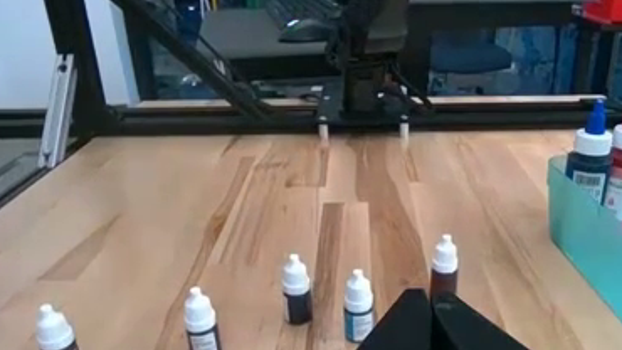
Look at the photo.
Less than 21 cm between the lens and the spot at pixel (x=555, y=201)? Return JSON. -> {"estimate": false}
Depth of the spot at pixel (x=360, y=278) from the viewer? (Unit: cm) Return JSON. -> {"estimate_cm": 33.3}
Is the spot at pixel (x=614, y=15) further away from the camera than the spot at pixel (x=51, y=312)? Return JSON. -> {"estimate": true}
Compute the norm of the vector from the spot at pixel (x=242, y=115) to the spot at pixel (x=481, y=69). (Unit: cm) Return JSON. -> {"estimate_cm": 207.1}
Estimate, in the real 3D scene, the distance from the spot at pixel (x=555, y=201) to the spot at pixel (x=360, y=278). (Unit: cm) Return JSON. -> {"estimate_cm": 20.2}
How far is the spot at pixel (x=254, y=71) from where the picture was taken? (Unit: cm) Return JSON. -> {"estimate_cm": 100.6}
